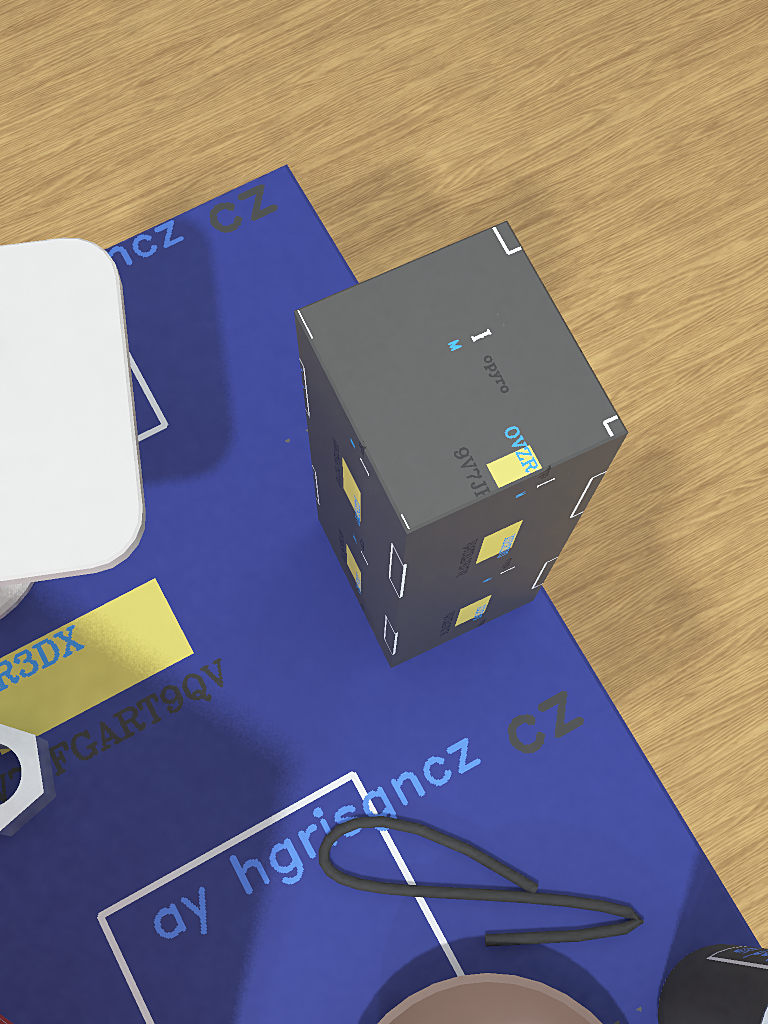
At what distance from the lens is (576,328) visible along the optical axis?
5.219 feet

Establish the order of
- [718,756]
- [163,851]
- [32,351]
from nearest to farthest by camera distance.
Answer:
1. [32,351]
2. [163,851]
3. [718,756]

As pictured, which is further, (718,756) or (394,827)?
(718,756)

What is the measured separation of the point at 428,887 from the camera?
48.5 cm

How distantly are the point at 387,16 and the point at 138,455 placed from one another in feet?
4.866

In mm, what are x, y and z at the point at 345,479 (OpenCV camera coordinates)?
(-12, -10, 394)

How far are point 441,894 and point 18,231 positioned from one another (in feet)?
4.390

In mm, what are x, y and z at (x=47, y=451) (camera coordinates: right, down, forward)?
(-106, -19, 397)

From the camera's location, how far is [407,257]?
5.304 feet

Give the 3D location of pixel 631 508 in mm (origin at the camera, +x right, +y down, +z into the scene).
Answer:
(300, -4, 1521)

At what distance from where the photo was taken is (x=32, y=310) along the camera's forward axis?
0.412 m

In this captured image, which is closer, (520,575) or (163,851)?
(520,575)

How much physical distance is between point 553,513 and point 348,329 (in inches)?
3.55

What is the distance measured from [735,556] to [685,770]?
264 millimetres

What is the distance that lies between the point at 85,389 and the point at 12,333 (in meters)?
0.032

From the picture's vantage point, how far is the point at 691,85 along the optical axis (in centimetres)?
170.1

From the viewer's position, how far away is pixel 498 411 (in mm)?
335

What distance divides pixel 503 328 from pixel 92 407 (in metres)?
0.140

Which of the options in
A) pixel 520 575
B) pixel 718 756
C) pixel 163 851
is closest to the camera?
pixel 520 575

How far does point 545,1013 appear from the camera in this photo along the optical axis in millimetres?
460

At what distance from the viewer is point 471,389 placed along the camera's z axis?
337mm

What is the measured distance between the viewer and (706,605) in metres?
1.487
